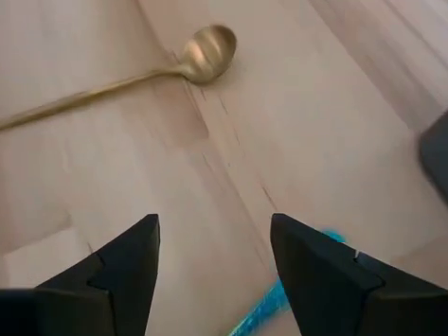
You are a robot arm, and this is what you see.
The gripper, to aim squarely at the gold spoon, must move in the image up.
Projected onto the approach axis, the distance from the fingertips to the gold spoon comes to 0.12 metres.
